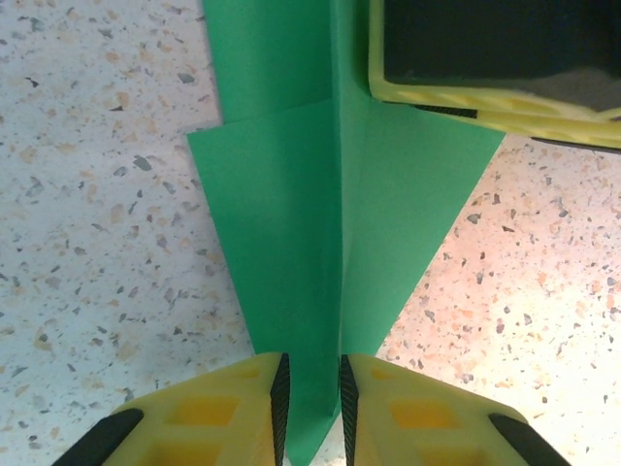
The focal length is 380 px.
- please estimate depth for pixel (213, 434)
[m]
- 0.059 metres
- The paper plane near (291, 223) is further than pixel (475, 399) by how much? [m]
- 0.036 metres
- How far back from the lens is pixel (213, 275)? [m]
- 0.103 metres
